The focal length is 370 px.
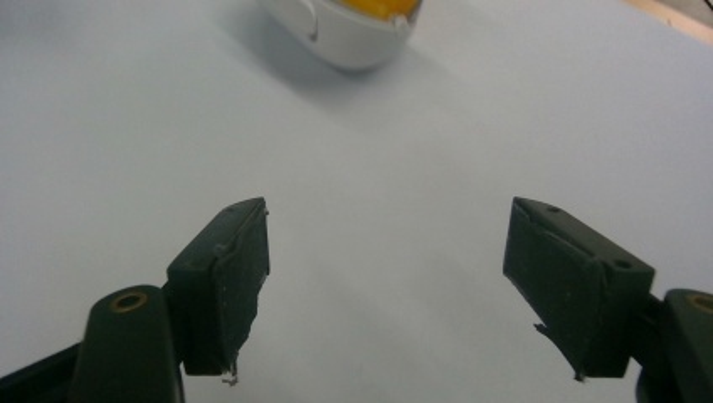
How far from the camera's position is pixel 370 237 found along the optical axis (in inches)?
8.29

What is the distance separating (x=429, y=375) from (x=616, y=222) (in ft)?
0.477

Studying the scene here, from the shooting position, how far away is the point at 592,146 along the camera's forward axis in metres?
0.241

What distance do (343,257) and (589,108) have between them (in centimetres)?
20.4

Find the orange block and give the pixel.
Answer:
(379,5)

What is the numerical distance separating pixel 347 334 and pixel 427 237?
0.231 feet

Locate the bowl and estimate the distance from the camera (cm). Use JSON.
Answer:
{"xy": [350, 42], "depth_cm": 23.4}

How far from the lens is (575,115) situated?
25.3cm

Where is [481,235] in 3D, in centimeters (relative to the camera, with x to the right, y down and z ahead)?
(7.3, 2.0, 21.3)

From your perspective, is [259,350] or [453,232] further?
[453,232]

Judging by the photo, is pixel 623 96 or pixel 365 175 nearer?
pixel 365 175

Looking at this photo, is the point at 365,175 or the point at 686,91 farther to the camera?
the point at 686,91

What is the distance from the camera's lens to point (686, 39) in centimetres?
29.1

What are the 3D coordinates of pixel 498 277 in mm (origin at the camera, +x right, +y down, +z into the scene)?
(79, 43, 203)

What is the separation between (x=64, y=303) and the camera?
0.627 feet

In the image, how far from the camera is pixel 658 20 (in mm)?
299

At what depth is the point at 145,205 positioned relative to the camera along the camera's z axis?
0.215 metres

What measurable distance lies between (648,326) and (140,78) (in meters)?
0.301

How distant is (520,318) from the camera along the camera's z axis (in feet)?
0.634
